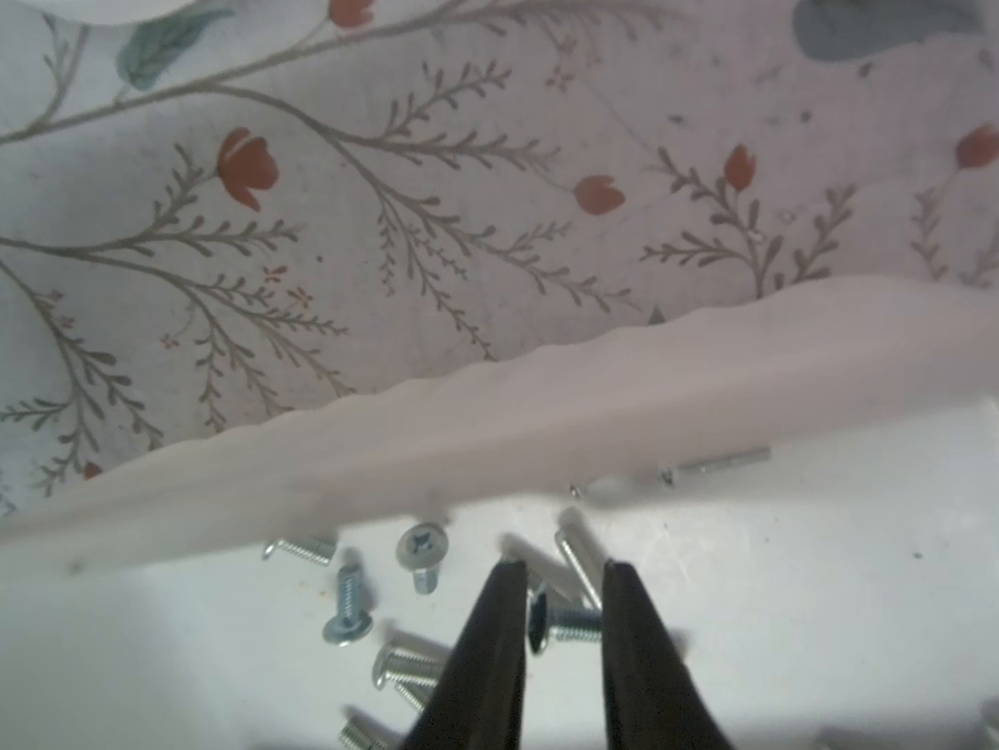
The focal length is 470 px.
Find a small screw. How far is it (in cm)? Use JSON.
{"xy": [401, 668], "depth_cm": 13.2}
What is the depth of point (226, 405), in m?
0.12
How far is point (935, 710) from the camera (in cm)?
11.1
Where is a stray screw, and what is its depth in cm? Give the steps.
Location: (317, 550)
Endpoints: (265, 546), (334, 553)
Size in pixels = √((334 - 265)² + (553 - 546)²) = 69 px
Actual size ≈ 1.9 cm
Depth = focal length × actual size / size in pixels = 470 × 1.9 / 69 = 12.9 cm
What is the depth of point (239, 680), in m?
0.15
